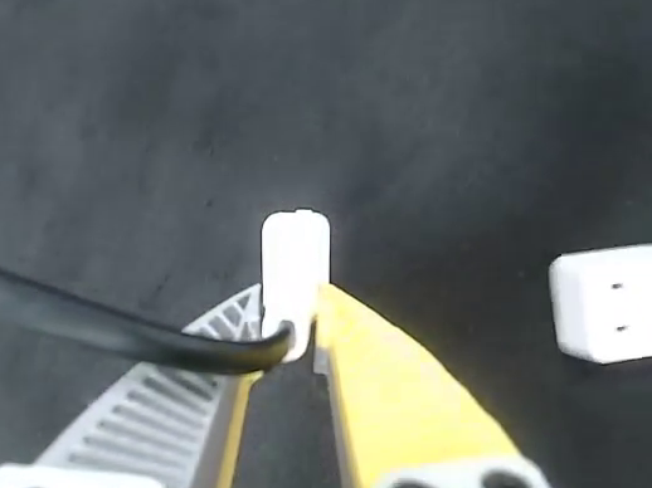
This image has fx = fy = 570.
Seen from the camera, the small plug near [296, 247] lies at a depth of 12 cm.
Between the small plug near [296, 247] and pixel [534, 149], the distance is 9 cm.
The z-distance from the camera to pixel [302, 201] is 17 cm.
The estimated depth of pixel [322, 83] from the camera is 17 cm.
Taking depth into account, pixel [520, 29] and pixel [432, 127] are 4 cm apart.
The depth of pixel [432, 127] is 17 cm.
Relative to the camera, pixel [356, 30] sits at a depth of 17 cm.
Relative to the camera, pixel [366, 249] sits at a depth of 17 cm.
